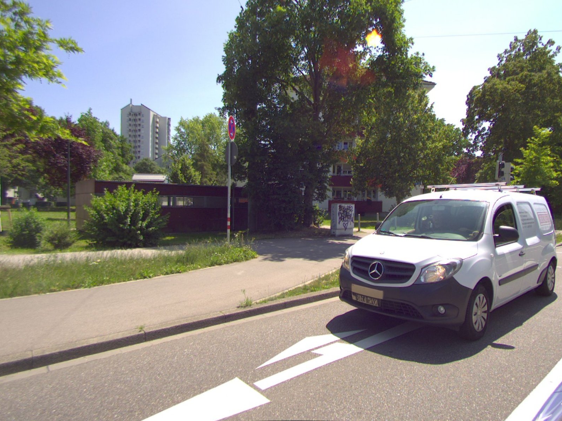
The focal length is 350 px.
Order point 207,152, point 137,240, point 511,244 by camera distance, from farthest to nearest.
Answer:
point 207,152, point 137,240, point 511,244

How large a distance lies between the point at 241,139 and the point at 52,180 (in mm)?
14440

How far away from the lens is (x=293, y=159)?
17.3 m

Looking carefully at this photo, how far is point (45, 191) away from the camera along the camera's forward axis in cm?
4523

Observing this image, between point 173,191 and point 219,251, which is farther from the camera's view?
point 173,191

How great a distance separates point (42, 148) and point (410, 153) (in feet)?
75.6

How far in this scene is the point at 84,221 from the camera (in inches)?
417

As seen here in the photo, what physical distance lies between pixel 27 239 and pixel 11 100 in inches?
265

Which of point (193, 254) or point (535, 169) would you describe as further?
point (535, 169)

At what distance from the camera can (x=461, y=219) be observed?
584 cm

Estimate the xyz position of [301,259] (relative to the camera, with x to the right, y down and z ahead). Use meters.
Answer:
(0.52, 1.18, 8.69)

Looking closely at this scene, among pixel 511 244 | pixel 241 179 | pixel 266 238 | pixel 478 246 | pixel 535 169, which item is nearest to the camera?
pixel 478 246

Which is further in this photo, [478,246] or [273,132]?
[273,132]

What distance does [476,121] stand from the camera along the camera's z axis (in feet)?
99.6

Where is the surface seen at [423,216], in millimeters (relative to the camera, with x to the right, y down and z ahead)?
(2535, 100, 6105)

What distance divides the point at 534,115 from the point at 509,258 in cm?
3076

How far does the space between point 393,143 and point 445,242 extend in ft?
78.3

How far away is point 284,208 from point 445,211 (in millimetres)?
10058

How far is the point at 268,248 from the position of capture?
10.6m

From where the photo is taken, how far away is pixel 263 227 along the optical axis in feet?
63.3

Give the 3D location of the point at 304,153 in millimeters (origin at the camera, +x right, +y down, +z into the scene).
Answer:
(1017, -2326, 14806)

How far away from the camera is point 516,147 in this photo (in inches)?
1185

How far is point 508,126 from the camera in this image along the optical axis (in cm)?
2739
